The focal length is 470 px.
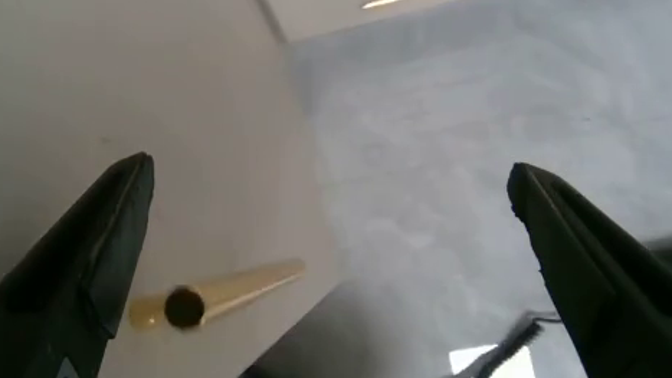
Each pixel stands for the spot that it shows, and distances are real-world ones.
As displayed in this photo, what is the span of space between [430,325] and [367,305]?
0.346 feet

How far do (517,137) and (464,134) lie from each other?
0.085m

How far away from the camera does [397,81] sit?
81.1 cm

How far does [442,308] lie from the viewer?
77.7 centimetres

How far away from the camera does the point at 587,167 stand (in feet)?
2.570

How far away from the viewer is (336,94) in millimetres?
823

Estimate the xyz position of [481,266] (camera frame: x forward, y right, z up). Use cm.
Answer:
(77.4, 23.0, -12.4)

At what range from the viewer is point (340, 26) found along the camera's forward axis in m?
0.745

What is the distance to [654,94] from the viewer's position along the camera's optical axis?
0.787 metres

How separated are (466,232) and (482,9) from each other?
37.4cm

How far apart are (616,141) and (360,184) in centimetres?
41.1

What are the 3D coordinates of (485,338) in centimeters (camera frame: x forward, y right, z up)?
(77.4, 23.7, -23.9)

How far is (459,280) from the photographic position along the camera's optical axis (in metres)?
0.775

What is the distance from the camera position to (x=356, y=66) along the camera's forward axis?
819mm
